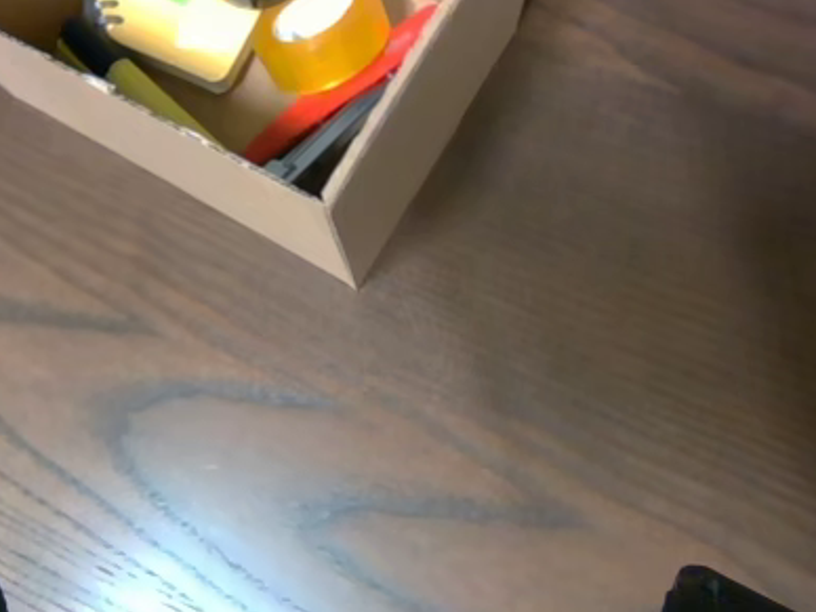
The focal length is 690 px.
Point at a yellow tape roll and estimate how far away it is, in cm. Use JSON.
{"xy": [322, 36], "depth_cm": 25.8}
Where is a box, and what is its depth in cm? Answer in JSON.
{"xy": [333, 228], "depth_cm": 21.0}
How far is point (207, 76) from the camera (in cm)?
29.3
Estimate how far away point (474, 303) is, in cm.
28.3
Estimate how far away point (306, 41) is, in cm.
25.9
